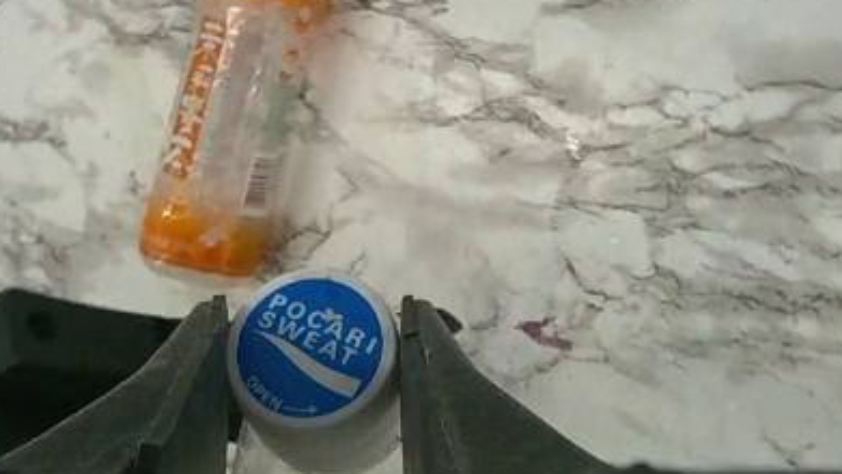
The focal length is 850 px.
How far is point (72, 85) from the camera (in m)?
0.56
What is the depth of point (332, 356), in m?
0.13
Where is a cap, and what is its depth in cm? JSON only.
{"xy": [315, 339], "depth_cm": 13.5}
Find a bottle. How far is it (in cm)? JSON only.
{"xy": [209, 229], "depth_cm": 43.1}
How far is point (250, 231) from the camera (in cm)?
44.3
